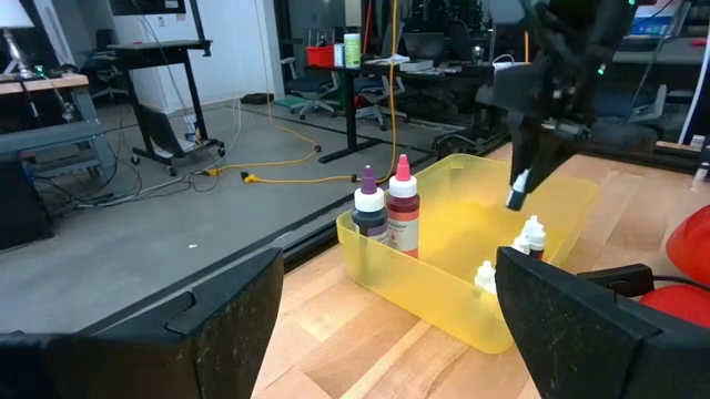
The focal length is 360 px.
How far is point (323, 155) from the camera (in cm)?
322.5
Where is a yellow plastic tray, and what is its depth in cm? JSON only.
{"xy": [469, 225], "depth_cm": 46.5}
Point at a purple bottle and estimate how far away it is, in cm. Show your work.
Pixel: (371, 211)
Endpoints: (355, 205), (384, 205)
Size in the image = 384 − 355 = 29 px
Real size ≈ 2.7 cm
Distance = focal length × real size ÷ size in the image = 360 × 2.7 ÷ 29 = 33.5 cm
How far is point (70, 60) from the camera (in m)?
2.774
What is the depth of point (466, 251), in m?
0.415
